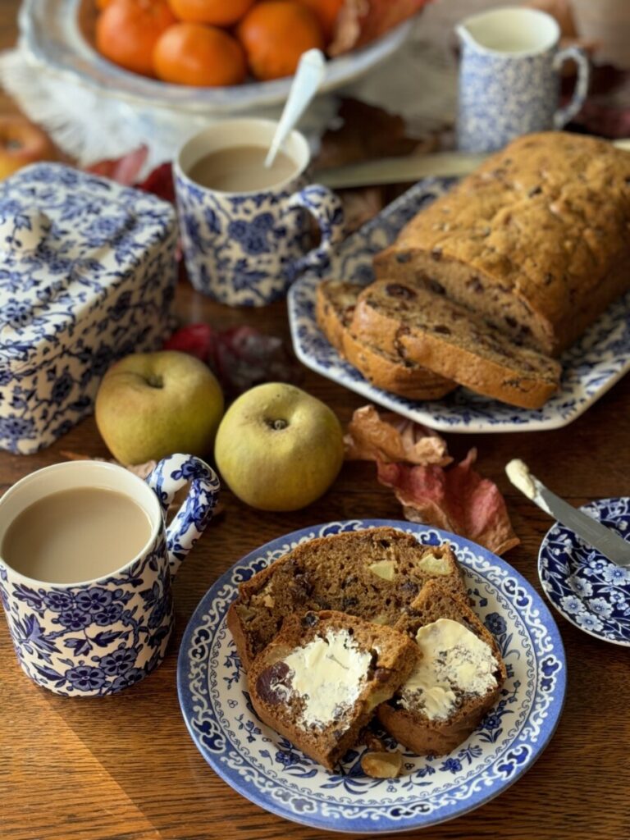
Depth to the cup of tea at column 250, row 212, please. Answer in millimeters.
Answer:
1001 mm.
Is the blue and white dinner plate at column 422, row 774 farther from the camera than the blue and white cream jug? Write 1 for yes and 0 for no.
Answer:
0
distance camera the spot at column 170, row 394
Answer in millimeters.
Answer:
913 mm.
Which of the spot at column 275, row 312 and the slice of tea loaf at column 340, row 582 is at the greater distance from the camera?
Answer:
The spot at column 275, row 312.
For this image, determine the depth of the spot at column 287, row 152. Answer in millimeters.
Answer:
1048 mm.
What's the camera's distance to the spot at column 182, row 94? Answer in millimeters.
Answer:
1101 mm.
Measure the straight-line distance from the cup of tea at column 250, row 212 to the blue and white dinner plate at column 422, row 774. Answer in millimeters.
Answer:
399 mm.
